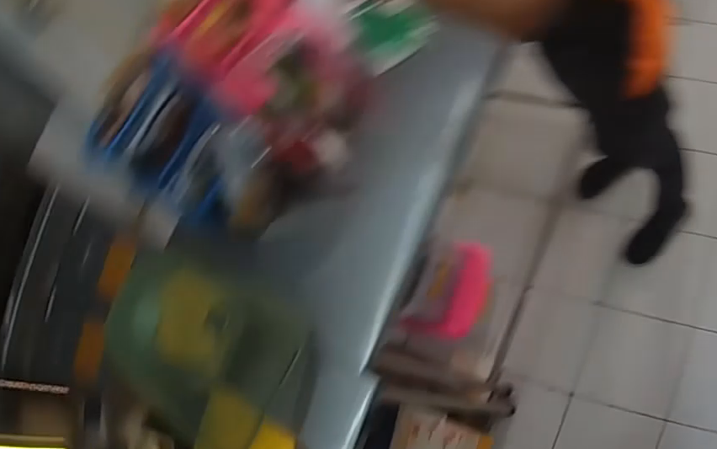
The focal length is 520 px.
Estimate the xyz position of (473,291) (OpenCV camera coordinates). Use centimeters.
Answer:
(32.8, 19.6, 145.9)

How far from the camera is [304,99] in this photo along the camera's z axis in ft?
3.54

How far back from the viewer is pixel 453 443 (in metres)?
1.37

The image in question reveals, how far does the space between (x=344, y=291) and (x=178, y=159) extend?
47.8 centimetres

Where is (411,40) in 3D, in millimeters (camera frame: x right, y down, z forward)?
(107, -408, 1101)

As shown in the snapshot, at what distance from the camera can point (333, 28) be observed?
1197mm

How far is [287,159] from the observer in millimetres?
1069

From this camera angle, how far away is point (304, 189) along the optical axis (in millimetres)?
1063

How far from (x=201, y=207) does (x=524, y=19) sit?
2.847 feet

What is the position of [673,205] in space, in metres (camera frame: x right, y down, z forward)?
(0.910, -0.043, 1.304)

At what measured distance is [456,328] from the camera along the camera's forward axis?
1.42 meters

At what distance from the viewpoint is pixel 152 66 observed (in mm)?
992

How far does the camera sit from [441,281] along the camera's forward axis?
1.43m

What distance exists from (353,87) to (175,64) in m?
0.40

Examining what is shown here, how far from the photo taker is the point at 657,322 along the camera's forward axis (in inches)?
53.94
